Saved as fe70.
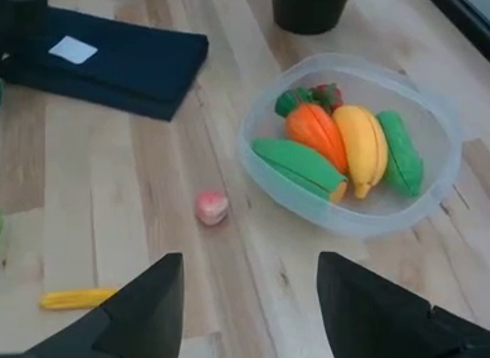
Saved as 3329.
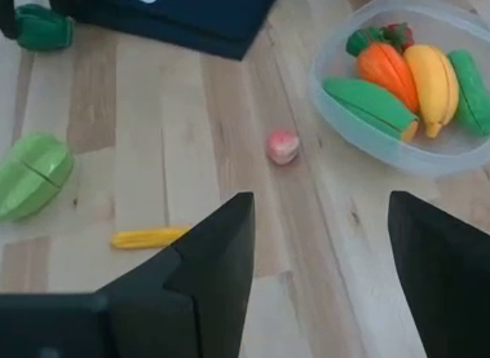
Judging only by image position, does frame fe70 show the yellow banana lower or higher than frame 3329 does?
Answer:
lower
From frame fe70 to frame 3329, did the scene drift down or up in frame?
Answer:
up
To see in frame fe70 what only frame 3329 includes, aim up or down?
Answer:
down
